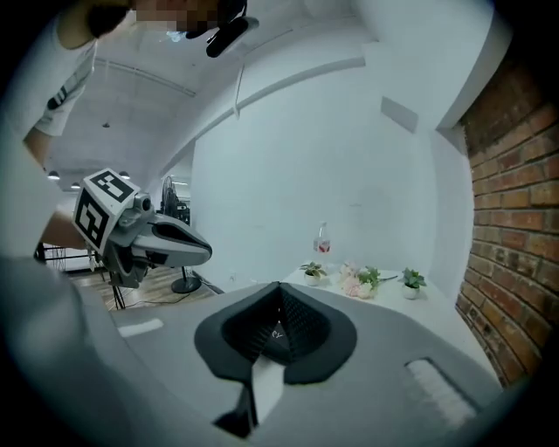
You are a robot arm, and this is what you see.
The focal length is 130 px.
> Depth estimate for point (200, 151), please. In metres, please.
1.464 metres or so.
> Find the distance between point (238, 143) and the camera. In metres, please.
About 1.058 metres from the camera.
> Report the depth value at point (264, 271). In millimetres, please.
Roughly 975 millimetres from the viewpoint.
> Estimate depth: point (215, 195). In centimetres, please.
Depth: 127.3 centimetres.
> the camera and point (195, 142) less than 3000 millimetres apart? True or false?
True
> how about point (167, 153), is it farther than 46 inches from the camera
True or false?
True
